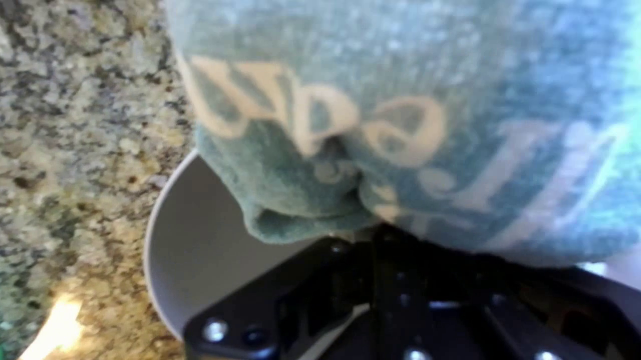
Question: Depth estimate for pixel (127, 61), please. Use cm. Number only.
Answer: 18

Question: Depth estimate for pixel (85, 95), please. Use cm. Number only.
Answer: 18

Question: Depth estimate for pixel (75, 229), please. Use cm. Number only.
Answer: 21

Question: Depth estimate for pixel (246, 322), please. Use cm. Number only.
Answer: 9

